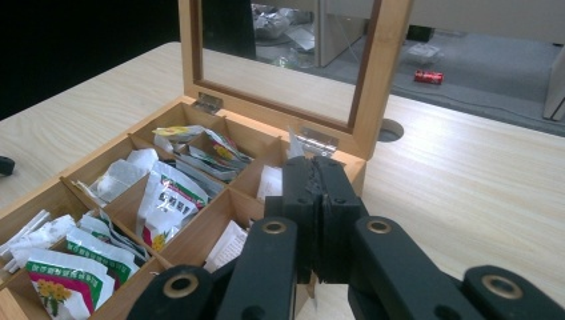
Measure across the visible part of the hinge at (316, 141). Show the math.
True size ≈ 1.9 cm
Edges: (313, 152), (319, 132)
Size in the image = sqrt((319 - 313)^2 + (152 - 132)^2) = 21 px
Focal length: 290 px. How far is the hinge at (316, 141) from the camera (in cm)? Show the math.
Distance = focal length * true size / size in the image = 290 * 1.9 / 21 = 26.2 cm
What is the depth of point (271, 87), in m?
0.283
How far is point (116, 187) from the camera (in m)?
0.257
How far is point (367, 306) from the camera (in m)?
0.068
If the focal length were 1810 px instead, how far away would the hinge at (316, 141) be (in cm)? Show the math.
Distance = focal length * true size / size in the image = 1810 * 1.9 / 21 = 163.8 cm
